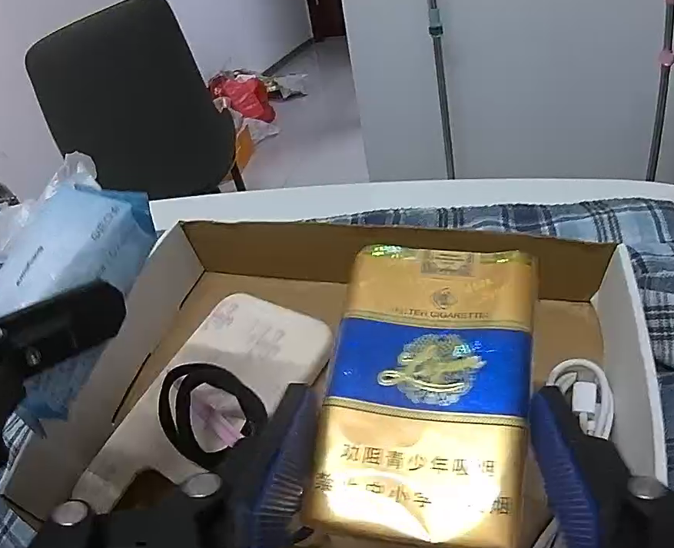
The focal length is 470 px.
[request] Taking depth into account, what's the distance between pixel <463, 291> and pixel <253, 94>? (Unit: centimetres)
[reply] 239.3 cm.
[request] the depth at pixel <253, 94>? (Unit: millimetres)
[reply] 2286 mm.
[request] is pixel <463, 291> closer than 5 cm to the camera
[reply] Nope.
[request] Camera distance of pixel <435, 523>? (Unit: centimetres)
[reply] 9.4 cm.
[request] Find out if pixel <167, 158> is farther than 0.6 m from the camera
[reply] Yep.
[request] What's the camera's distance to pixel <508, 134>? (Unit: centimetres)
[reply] 120.2 cm.
